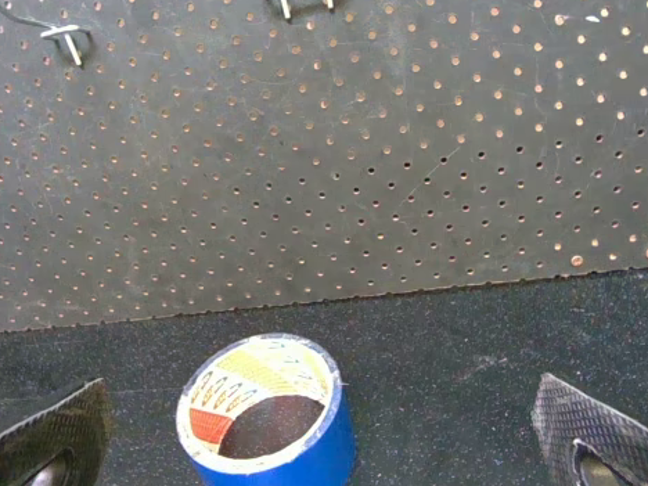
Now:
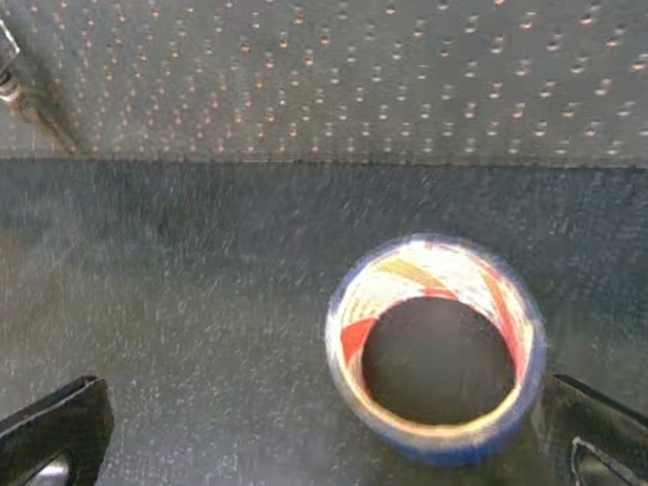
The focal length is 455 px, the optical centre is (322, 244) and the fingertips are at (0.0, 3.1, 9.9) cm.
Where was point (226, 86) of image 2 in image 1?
[119, 255]
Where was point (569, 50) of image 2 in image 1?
[351, 211]
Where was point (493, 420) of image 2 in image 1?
[303, 439]
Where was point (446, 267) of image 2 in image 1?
[279, 357]
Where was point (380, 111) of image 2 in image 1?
[238, 266]
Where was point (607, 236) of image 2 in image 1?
[407, 335]
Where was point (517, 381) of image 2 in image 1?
[323, 411]
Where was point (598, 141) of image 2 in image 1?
[392, 274]
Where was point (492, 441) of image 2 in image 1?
[302, 454]
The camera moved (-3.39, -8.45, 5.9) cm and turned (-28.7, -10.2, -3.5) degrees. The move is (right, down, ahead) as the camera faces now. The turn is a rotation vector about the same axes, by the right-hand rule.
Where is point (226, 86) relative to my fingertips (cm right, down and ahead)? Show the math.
In image 1: (119, 255)
Lens distortion: small
Without the rotation = (119, 255) rotated by (28.7, 10.2, 3.5) degrees = (199, 4)
Shift in y = 4 - 86 = -82 px
Pixels from centre = 4 - 244 = -240 px
Depth = (focal length × move down - pixels from centre × move ahead) / shift = (455 × (-8.45) - (-240) × 5.9) / (-82) = (-3844.75 - (-1416)) / (-82) = -2428.75 / (-82) = 29.6 cm
Right of the camera = (x - centre x) × depth / focal length = (226 - 322) × 29.6 / 455 = -6.2 cm
Down from the camera = (y - centre y) × depth / focal length = (86 - 244) × 29.6 / 455 = -10.3 cm
From the fingertips = (right, down, depth) - fingertips = (-6.2, -10.3, 29.6) - (0.0, 3.1, 9.9) = (-6.2, -13.4, 19.7) cm
Between the fingers? no
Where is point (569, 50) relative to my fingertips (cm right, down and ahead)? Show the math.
In image 1: (351, 211)
Lens distortion: small
Without the rotation = (351, 211) rotated by (28.7, 10.2, 3.5) degrees = (460, -51)
Shift in x = 460 - 569 = -109 px
Pixels from centre = 460 - 322 = 138 px
Depth = (focal length × move right - pixels from centre × move ahead) / shift = (455 × (-3.39) - 138 × 5.9) / (-109) = (-1542.45 - 814.2) / (-109) = -2356.65 / (-109) = 21.6 cm
Right of the camera = (x - centre x) × depth / focal length = (569 - 322) × 21.6 / 455 = 11.7 cm
Down from the camera = (y - centre y) × depth / focal length = (50 - 244) × 21.6 / 455 = -9.2 cm
From the fingertips = (right, down, depth) - fingertips = (11.7, -9.2, 21.6) - (0.0, 3.1, 9.9) = (11.7, -12.3, 11.7) cm
Between the fingers? no
